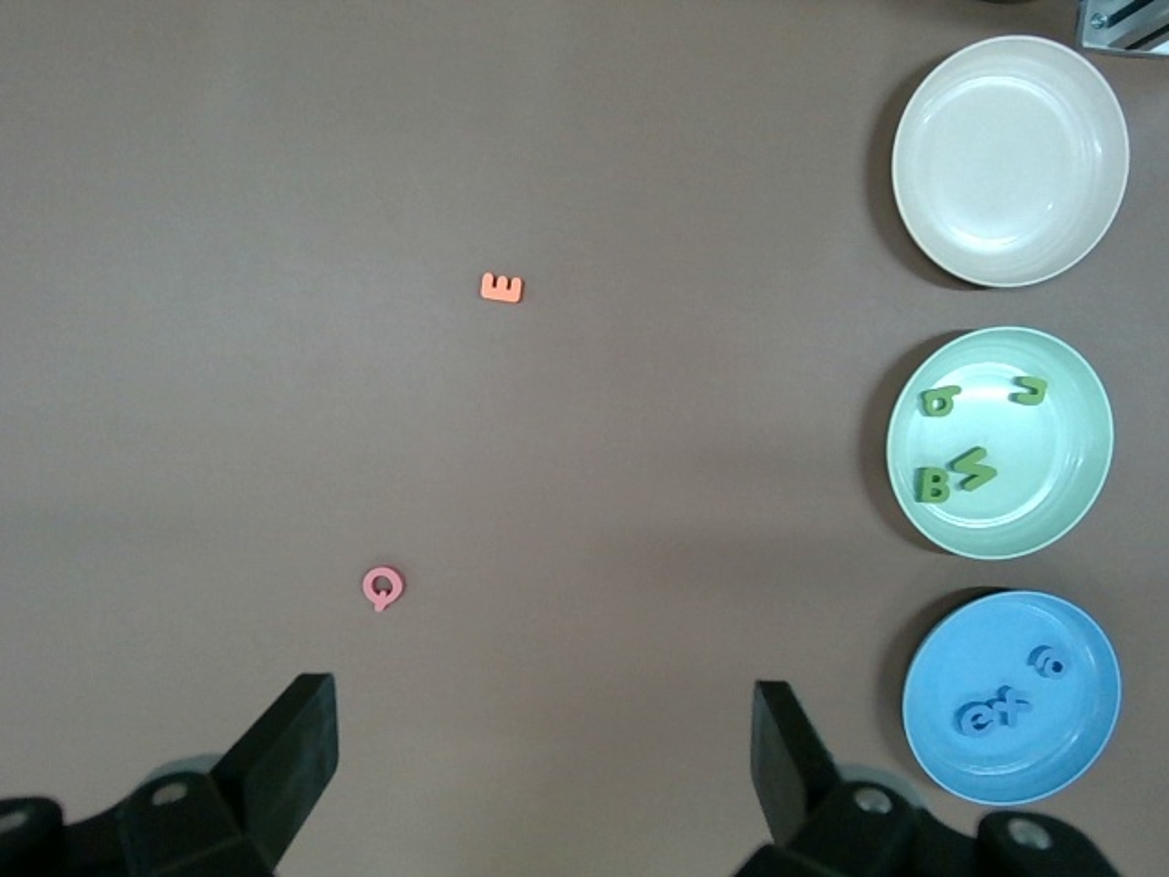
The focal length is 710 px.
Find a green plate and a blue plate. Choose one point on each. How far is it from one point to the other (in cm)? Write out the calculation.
Green plate: at (1000, 457), depth ≈ 61.5 cm
Blue plate: at (1012, 684), depth ≈ 63.7 cm
Gap in the image plane ≈ 20.7 cm
Depth gap = 63.7 - 61.5 = 2.2 cm
Distance = √(gap in the image plane² + depth gap²) = √(20.7² + 2.2²) = 20.8 cm
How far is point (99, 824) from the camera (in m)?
0.105
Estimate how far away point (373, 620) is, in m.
0.608
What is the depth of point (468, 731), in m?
0.622
